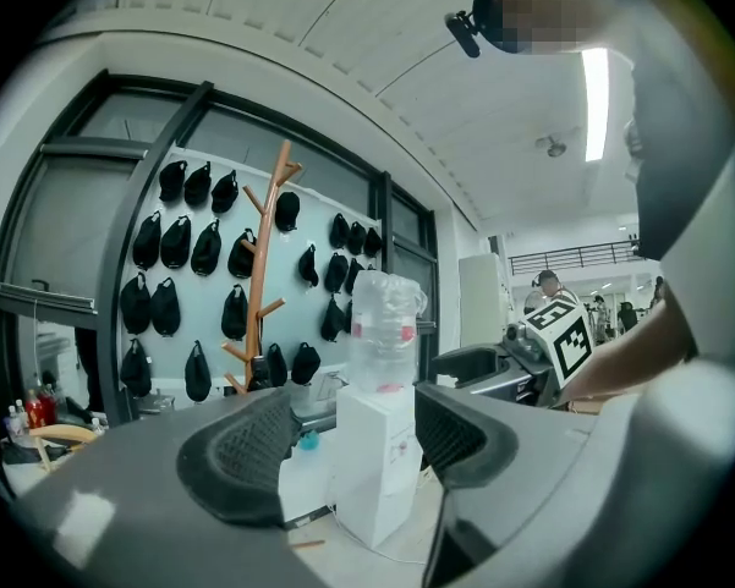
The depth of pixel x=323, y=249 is 122.6 centimeters.
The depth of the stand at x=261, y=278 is 43.3 centimeters.
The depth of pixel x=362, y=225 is 148.9 centimeters.
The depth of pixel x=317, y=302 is 116.2 centimeters.
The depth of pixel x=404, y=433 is 59.0 centimeters.
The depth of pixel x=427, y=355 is 206.6 centimeters.
